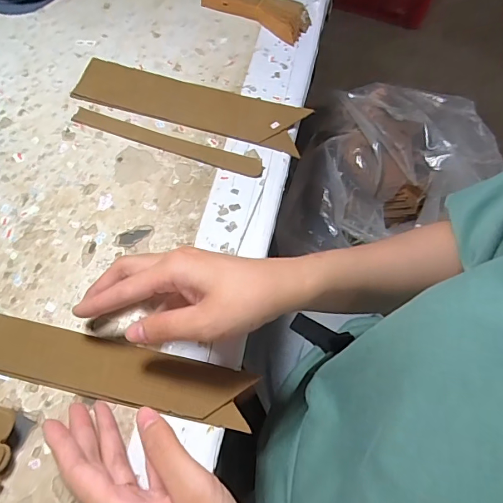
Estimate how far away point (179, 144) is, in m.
0.41
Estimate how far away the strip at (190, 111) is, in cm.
43.7
